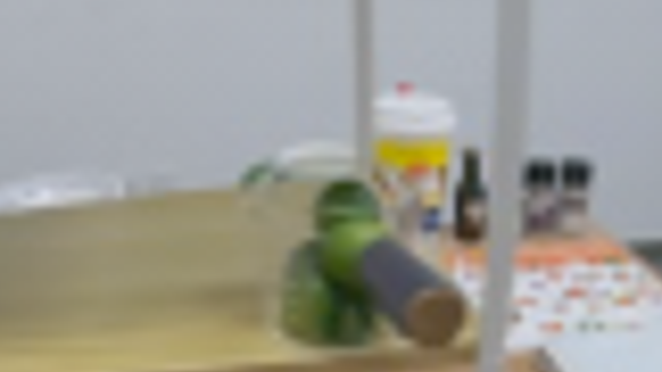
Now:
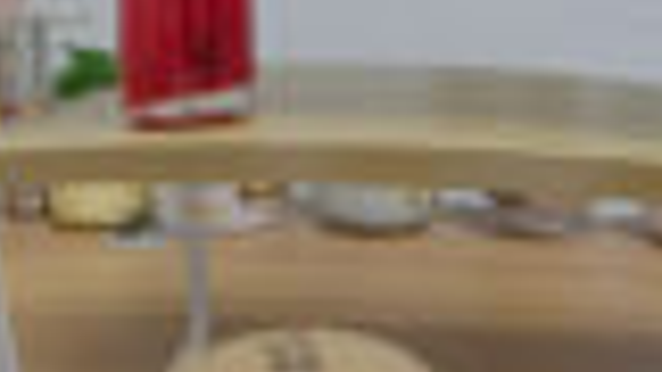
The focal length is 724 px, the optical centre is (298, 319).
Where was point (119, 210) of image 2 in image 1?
out of view
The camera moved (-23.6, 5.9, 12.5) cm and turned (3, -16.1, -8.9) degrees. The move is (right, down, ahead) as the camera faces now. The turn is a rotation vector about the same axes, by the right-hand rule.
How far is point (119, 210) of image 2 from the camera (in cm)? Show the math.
In image 1: out of view, so can't triangulate
Depth ≈ 61.5 cm
